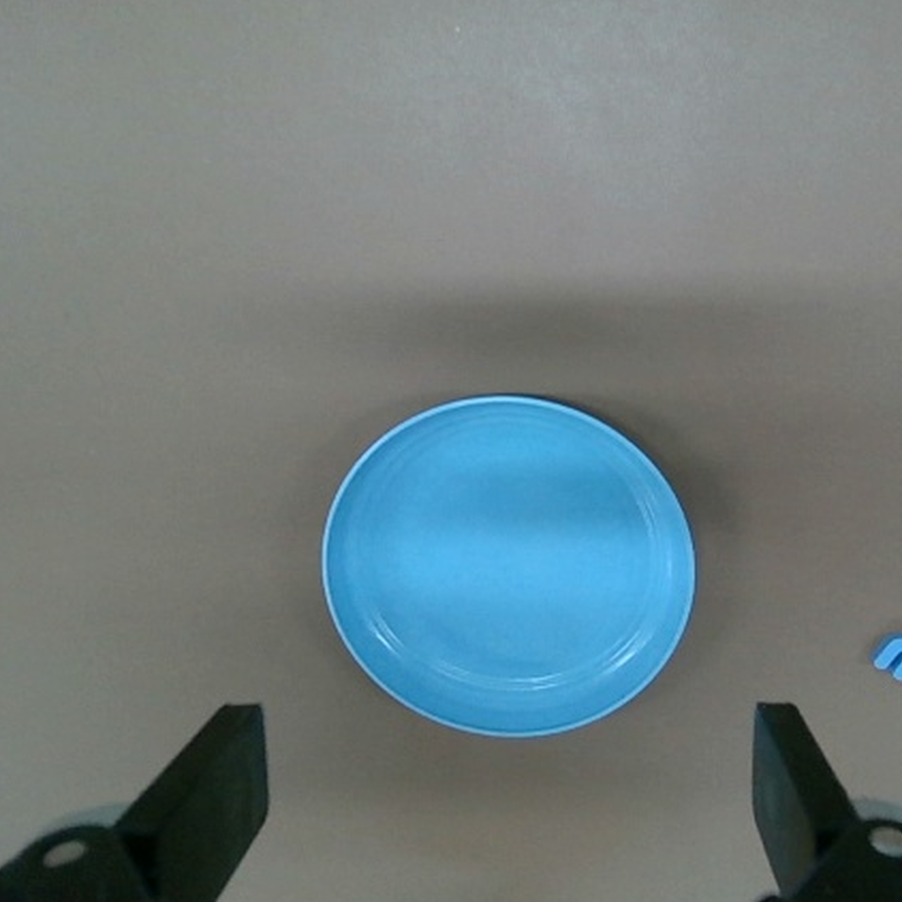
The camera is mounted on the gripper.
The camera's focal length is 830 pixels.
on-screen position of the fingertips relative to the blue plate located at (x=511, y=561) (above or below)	below
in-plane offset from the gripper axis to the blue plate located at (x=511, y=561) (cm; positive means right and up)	(-1.9, -4.7)
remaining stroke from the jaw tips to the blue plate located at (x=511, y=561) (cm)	28.9
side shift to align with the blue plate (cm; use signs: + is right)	-1.9
